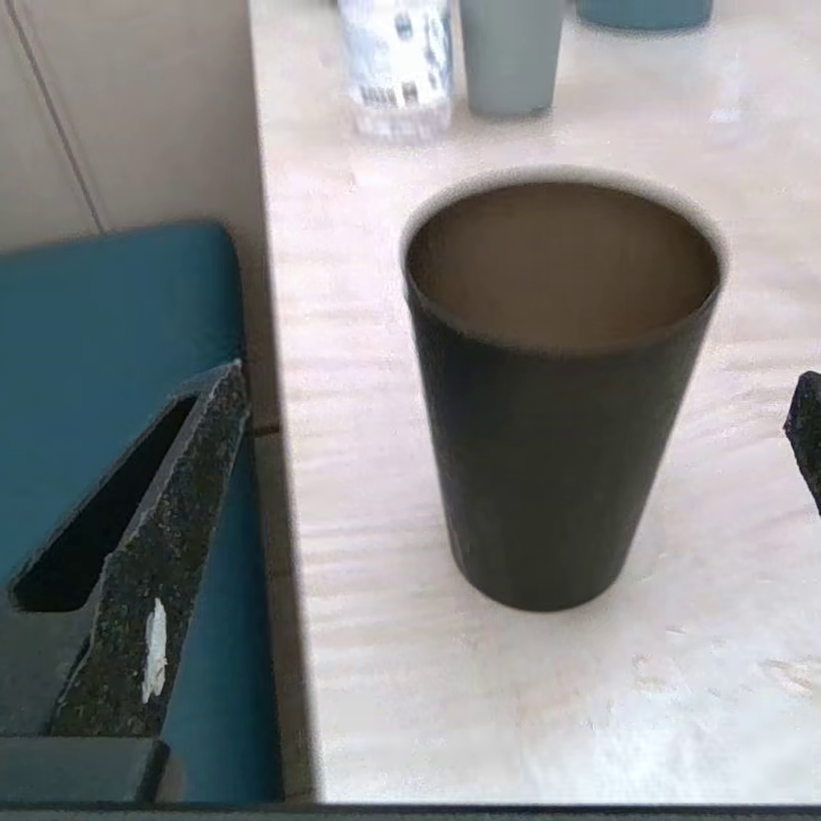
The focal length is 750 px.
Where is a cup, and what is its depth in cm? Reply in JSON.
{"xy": [561, 266], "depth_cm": 21.3}
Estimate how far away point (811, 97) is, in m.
0.510
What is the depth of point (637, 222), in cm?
20.4
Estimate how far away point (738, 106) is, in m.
0.506
